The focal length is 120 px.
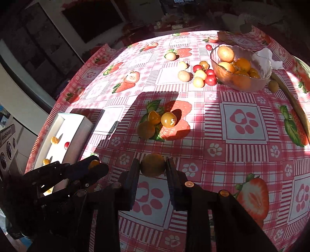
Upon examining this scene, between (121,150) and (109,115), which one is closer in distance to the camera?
(121,150)

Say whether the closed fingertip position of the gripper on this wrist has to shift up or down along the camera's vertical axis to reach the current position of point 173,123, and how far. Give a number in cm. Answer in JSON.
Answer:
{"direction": "up", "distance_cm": 4.9}

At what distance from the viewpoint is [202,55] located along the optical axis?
24.6 centimetres

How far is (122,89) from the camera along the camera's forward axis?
10.71 inches

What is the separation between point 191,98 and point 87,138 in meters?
0.221

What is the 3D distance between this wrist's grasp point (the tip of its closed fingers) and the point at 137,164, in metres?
0.026

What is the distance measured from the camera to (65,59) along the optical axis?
1206 millimetres

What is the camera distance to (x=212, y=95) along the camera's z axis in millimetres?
174

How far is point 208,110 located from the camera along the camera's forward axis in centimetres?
16.5

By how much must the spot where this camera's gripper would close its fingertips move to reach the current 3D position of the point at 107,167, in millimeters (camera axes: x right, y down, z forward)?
(-58, 8, 12)

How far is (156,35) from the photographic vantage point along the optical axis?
127.7 cm

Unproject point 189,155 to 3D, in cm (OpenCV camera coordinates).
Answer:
(4.7, 2.9, 14.4)

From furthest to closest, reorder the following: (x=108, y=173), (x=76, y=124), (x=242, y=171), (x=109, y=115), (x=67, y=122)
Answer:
(x=67, y=122) > (x=76, y=124) > (x=109, y=115) > (x=108, y=173) > (x=242, y=171)

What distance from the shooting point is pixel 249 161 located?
0.351ft

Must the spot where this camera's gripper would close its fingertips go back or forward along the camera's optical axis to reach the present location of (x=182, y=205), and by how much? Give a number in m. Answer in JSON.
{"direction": "back", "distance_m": 0.064}

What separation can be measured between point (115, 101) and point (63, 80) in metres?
1.723

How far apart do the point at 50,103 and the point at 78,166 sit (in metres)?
1.348

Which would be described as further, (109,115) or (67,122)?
(67,122)

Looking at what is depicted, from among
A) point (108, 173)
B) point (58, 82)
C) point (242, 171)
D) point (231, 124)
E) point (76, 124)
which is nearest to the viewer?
point (242, 171)

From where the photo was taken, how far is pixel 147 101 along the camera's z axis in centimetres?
22.0

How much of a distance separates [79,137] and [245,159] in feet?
0.928

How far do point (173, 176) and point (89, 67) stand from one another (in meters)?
0.579

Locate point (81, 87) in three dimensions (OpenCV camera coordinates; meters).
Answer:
(-0.289, -0.183, 0.404)

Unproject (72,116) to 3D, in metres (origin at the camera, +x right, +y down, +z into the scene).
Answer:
(-0.202, -0.042, 0.255)

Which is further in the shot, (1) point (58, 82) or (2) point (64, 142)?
(1) point (58, 82)

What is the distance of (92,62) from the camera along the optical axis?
1.479 ft

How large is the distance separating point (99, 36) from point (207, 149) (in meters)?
3.015
